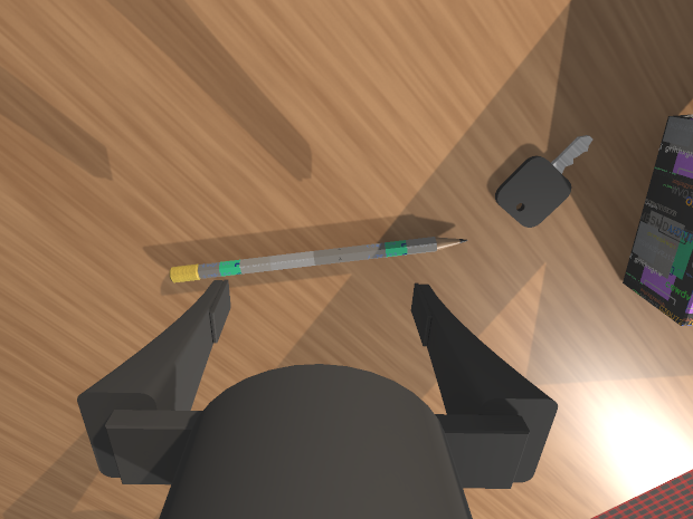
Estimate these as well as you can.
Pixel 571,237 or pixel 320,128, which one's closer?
Pixel 320,128
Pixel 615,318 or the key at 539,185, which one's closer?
The key at 539,185
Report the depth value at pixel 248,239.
20 cm
